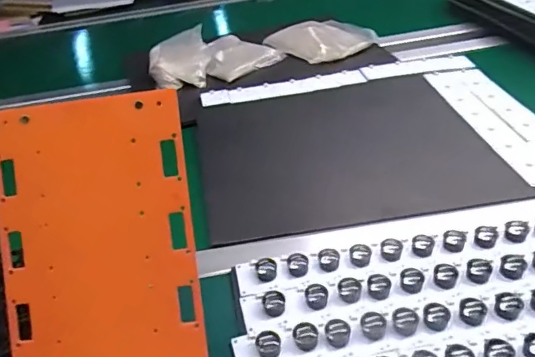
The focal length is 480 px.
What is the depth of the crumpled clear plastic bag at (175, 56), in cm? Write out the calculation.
Edge pixels: (199, 23), (199, 87)
True size ≈ 12.5 cm
Size in pixels = 87 − 23 = 64 px
Distance = focal length × true size ÷ size in pixels = 480 × 12.5 ÷ 64 = 93.8 cm
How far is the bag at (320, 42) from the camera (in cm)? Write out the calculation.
Edge pixels: (262, 41), (377, 40)
True size ≈ 23.2 cm
Size in pixels = √((377 − 262)² + (41 − 40)²) = 115 px
Distance = focal length × true size ÷ size in pixels = 480 × 23.2 ÷ 115 = 96.8 cm
